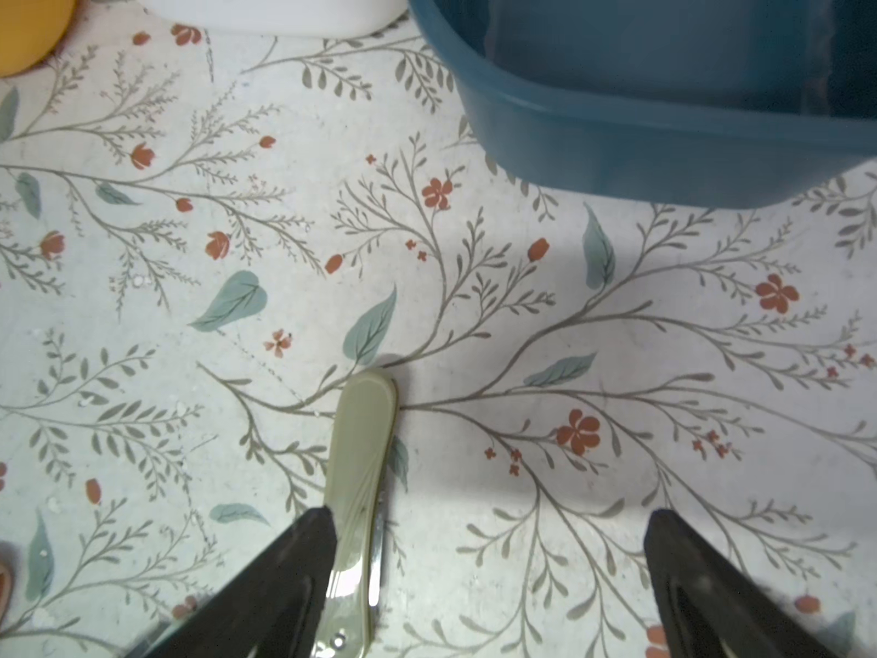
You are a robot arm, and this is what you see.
The gripper's vertical error to the blue tub seen at <624, 165>, expressed in its own frame, is 8 centimeters up.
The gap from the gripper tips to the olive knife seen at <361, 456> is around 7 centimeters.
To line up with the blue tub seen at <624, 165>, the gripper must shift right.
